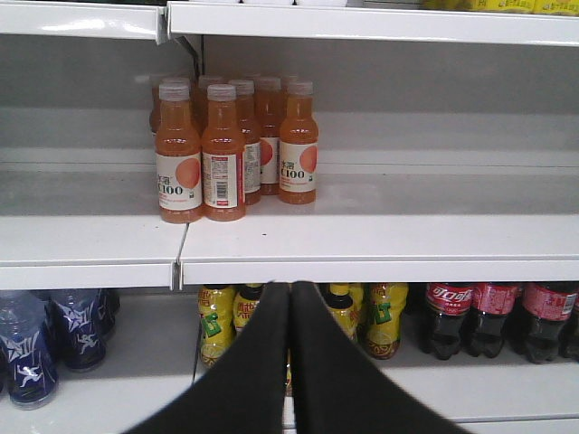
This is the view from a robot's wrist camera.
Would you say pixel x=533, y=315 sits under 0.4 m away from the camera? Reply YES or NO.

NO

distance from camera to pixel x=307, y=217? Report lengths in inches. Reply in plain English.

Along the camera's viewing axis, pixel x=307, y=217 is 27.6 in out.

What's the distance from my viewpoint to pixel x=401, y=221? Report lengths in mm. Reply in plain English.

Pixel x=401, y=221 is at a depth of 702 mm.

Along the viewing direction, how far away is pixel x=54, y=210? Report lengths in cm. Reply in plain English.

Pixel x=54, y=210 has a depth from the camera of 68.9 cm.

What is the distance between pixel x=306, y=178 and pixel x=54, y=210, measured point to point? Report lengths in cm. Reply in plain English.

The straight-line distance between pixel x=306, y=178 and pixel x=54, y=210 is 39.1 cm.

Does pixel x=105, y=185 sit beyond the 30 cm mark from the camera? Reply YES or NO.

YES

